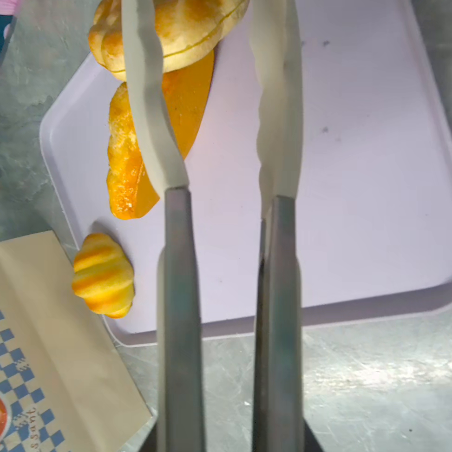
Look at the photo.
Which way the tray @ <389, 234> moves to reach the bun @ <200, 5>, left or right in the image: left.
Vertical direction in the photo, the tray @ <389, 234> to the bun @ <200, 5>: up.
